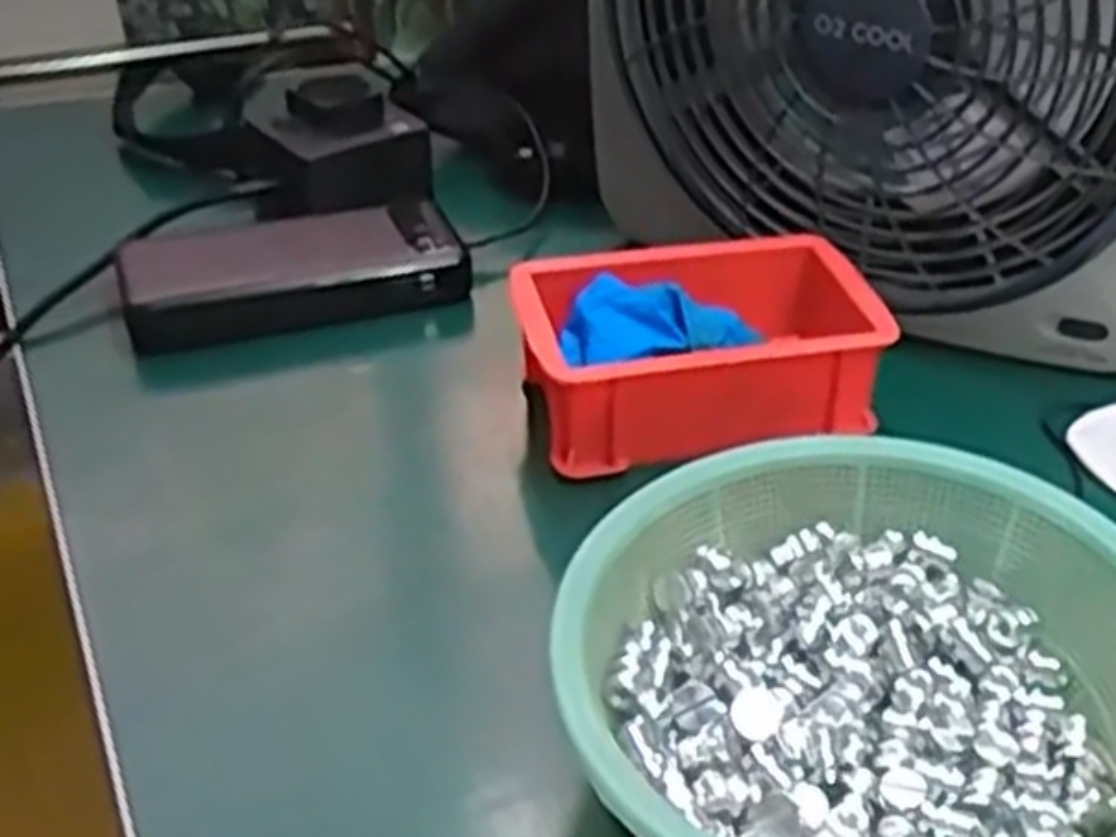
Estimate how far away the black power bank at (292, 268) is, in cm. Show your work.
Edge pixels: (121, 299), (466, 250)
Physical span ~ 16.4 cm
Apparent span = sqrt((466 - 121)**2 + (299 - 250)**2) = 348 px
Focal length ~ 1290 px
Distance = focal length * physical span / apparent span = 1290 * 16.4 / 348 = 60.8 cm
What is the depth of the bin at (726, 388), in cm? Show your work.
Edge pixels: (524, 379), (895, 318)
Physical span ~ 16.0 cm
Apparent span = sqrt((895 - 524)**2 + (379 - 318)**2) = 376 px
Distance = focal length * physical span / apparent span = 1290 * 16.0 / 376 = 54.9 cm
